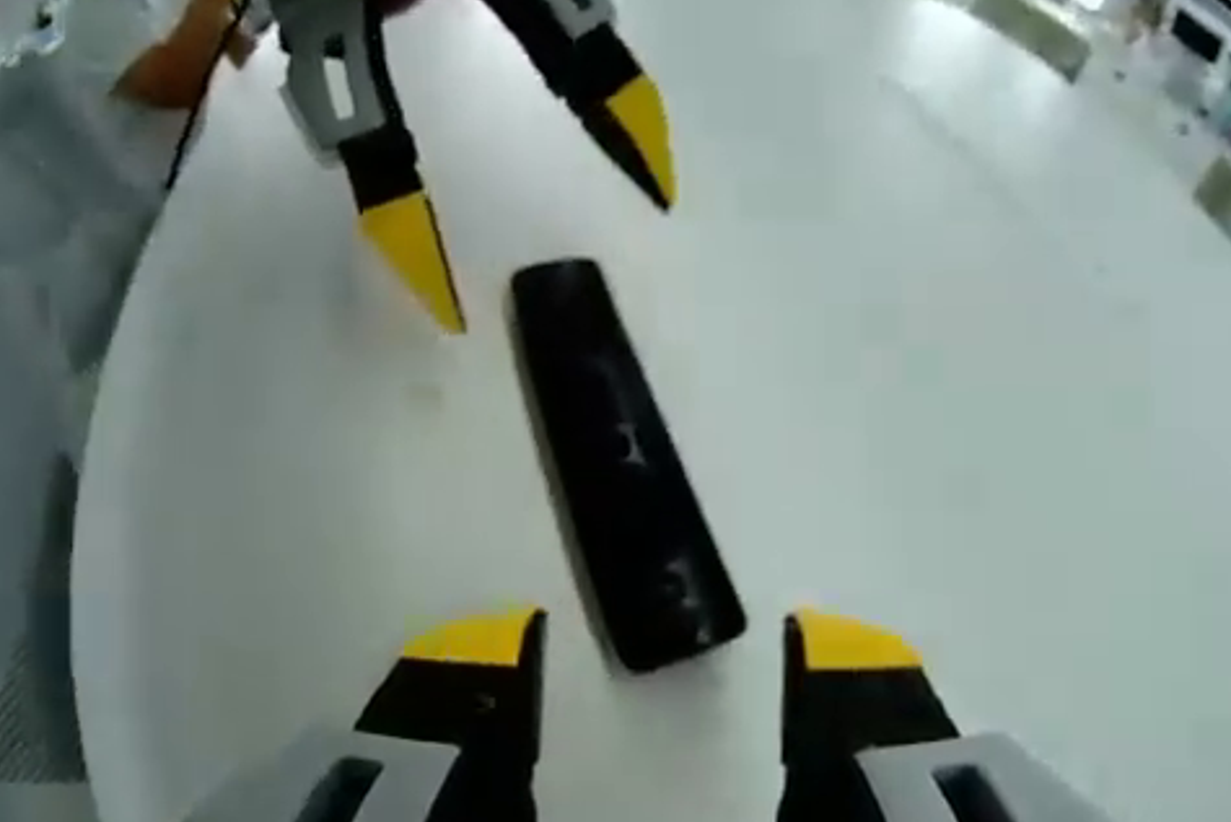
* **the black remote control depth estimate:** 15.4 centimetres
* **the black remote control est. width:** 4.1 centimetres
